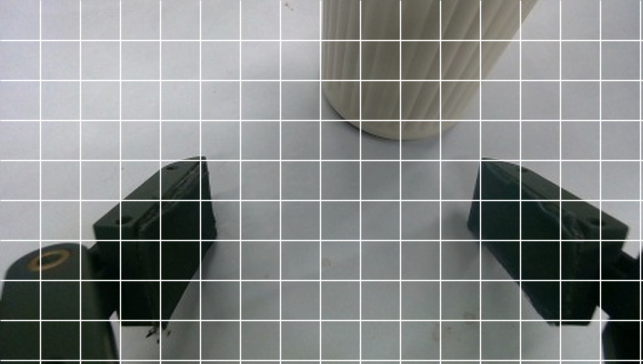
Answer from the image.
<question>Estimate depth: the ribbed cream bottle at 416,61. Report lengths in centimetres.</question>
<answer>8.8 cm.</answer>
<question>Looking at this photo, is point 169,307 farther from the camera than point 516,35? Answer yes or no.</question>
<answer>No.</answer>
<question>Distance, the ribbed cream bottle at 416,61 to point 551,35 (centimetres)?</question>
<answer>9.7 cm.</answer>
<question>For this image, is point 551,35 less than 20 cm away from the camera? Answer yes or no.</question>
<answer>Yes.</answer>
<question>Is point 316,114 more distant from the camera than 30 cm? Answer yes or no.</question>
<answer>No.</answer>
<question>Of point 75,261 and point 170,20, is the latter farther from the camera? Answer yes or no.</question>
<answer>Yes.</answer>
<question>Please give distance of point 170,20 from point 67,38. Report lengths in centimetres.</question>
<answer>4.2 cm.</answer>
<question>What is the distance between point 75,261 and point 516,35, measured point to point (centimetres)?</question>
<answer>17.3 cm.</answer>
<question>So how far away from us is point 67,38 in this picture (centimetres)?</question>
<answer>13.6 cm.</answer>
